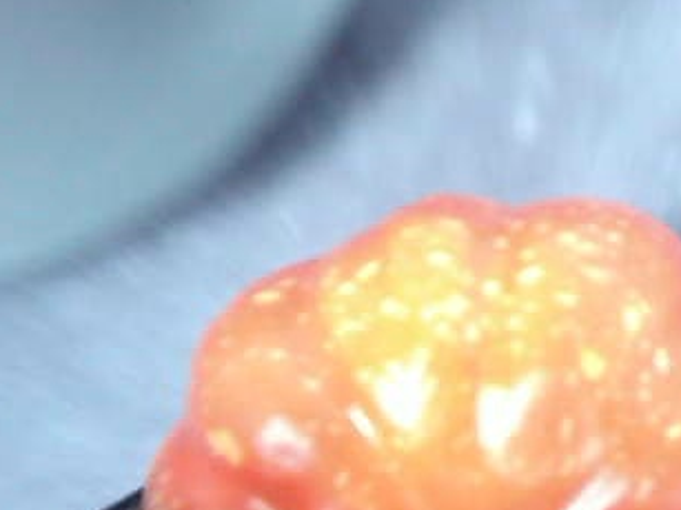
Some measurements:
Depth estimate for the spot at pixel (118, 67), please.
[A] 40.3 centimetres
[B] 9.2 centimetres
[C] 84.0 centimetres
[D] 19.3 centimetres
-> D
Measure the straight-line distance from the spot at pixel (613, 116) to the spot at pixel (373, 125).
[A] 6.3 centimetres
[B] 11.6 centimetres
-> A
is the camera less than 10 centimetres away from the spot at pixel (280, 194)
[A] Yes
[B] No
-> B
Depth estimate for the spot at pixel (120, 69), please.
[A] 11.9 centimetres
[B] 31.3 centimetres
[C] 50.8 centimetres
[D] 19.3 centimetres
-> D
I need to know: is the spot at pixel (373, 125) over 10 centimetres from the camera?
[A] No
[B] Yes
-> B
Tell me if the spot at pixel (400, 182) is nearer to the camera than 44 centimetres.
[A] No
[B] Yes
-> B
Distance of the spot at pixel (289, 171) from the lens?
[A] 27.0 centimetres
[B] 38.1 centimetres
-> A
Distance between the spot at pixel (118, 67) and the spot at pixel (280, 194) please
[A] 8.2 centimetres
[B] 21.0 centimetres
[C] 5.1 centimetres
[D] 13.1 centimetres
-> A
